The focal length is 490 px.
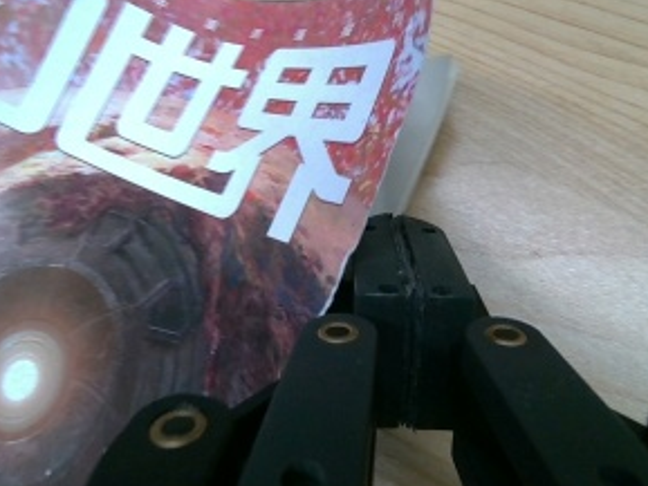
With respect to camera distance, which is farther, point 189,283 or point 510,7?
point 510,7

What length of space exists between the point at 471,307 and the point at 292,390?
31 mm

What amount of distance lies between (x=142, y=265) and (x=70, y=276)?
0.048ft

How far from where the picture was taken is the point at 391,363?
2.97 inches

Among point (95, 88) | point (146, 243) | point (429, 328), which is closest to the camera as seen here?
point (429, 328)

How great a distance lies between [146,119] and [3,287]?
0.04 m

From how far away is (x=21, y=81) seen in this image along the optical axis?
0.12 m

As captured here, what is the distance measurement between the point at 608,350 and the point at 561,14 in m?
0.09

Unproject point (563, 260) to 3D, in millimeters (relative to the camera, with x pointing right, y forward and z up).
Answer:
(53, 105, -4)

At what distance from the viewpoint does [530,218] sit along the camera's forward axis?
0.11m

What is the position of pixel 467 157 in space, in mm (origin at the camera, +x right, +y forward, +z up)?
(35, 118, 21)

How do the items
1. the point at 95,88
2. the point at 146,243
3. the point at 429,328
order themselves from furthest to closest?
the point at 95,88, the point at 146,243, the point at 429,328

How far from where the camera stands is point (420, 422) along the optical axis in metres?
0.08

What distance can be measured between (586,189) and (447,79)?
0.04 metres

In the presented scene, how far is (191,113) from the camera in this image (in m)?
0.10

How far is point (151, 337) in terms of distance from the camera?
0.295 ft

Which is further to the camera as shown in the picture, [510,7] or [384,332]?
[510,7]

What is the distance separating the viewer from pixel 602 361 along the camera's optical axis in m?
0.10

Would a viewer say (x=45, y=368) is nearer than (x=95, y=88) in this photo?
Yes

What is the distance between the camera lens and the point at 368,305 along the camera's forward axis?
0.246 feet

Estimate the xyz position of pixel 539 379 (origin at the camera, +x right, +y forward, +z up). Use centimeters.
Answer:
(2.7, 5.9, -1.7)

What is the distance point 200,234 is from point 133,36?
58 millimetres

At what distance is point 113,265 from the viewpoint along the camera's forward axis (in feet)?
0.32
